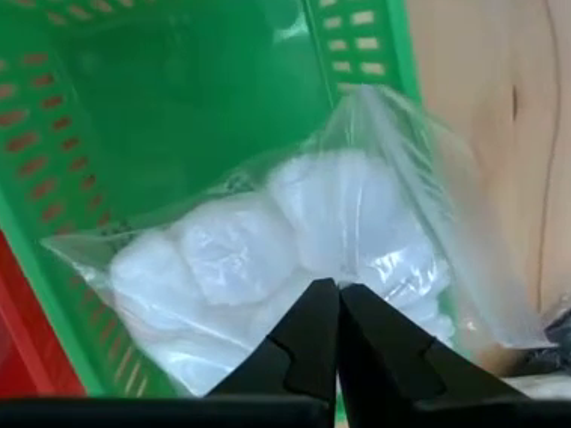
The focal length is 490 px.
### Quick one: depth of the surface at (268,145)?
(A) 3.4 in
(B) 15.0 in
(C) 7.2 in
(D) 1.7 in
(C)

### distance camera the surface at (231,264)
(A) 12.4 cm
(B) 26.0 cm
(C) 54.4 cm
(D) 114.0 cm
(A)

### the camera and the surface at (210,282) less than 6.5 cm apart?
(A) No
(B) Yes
(A)

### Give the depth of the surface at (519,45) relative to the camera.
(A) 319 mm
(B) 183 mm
(B)

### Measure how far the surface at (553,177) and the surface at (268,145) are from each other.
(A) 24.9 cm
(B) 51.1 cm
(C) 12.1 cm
(C)

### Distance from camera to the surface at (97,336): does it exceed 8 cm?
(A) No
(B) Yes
(B)

